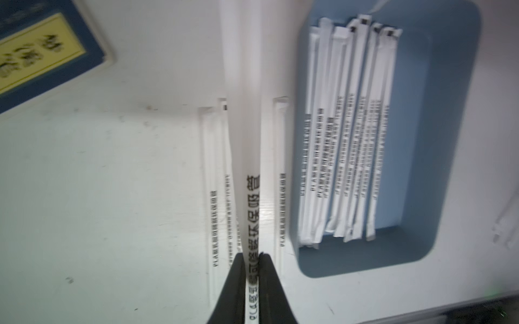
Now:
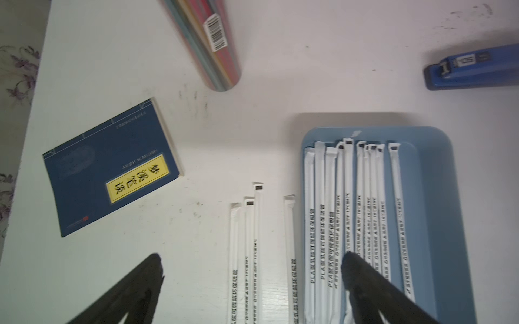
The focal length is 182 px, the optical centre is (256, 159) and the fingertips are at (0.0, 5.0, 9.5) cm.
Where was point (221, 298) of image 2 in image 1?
[198, 222]
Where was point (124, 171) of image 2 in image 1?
out of view
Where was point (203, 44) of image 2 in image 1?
out of view
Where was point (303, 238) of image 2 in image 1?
[296, 149]
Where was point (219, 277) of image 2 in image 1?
[193, 200]
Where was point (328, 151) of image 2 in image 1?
[335, 34]
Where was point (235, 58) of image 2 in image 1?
out of view
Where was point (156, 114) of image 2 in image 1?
out of view
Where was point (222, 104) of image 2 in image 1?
out of view
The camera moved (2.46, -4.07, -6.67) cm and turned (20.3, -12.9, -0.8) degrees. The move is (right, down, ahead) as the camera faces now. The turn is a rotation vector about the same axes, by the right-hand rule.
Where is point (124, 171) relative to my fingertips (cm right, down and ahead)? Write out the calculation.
Same point in image 1: out of view, so can't triangulate
Depth ≈ 26.8 cm
Right of the camera = (x - centre x) · depth / focal length = (124 - 256) · 26.8 / 182 = -19.4 cm
Down from the camera = (y - centre y) · depth / focal length = (171 - 159) · 26.8 / 182 = 1.8 cm
Offset = (right, down, depth) - fingertips = (-19.4, 1.8, 26.8) - (0.0, 5.0, 9.5) = (-19.4, -3.2, 17.3) cm
If I closed now, would that point be between the fingertips? no
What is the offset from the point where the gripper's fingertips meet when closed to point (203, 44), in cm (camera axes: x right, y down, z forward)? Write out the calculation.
Same point in image 1: out of view, so can't triangulate
Depth ≈ 19.9 cm
Right of the camera ≈ -5.8 cm
Down from the camera ≈ -11.8 cm
Offset = (right, down, depth) - fingertips = (-5.8, -11.8, 19.9) - (0.0, 5.0, 9.5) = (-5.8, -16.8, 10.4) cm
If I closed now, would that point be between the fingertips? no
